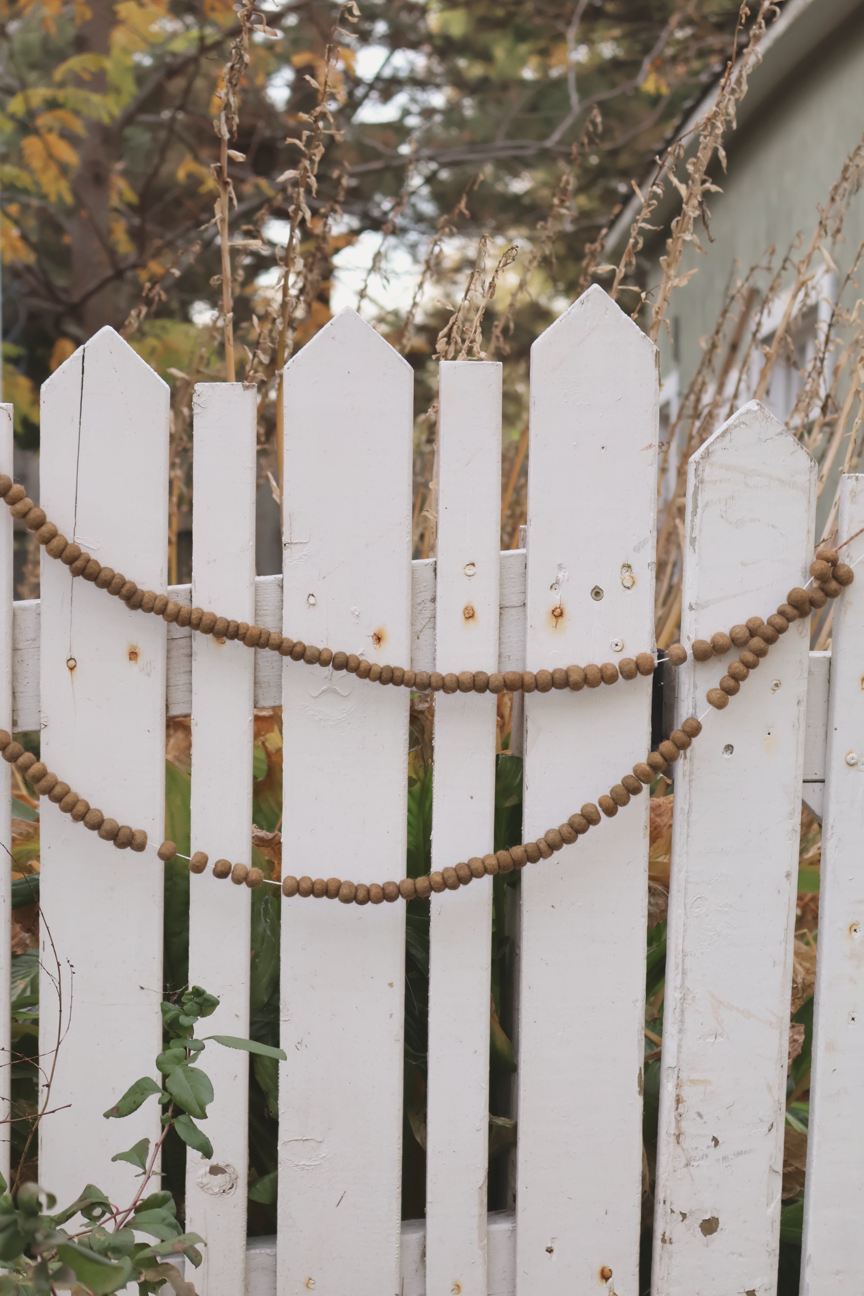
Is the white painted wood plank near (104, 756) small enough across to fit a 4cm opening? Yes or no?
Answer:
no
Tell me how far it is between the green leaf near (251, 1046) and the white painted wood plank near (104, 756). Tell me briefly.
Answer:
28.9cm
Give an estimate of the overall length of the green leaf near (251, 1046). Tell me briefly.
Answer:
About 5.3cm, I think.
